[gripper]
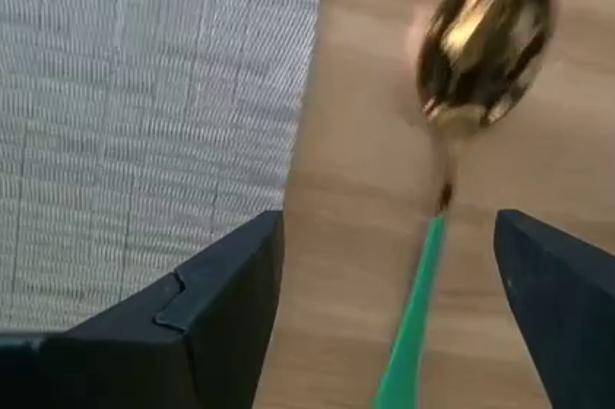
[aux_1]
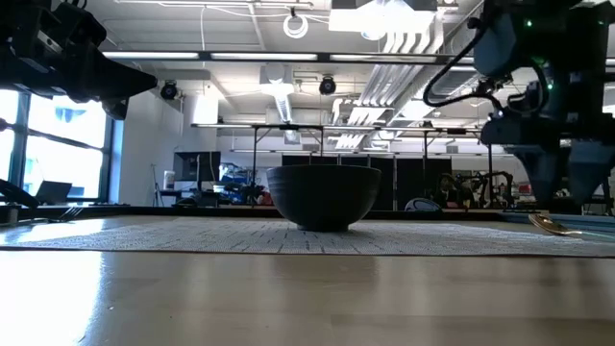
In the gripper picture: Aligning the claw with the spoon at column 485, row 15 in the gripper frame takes 1 in to the right and 2 in up.
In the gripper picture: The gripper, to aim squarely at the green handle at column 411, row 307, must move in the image down.
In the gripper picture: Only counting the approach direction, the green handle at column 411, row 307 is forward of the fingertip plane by 1 in.
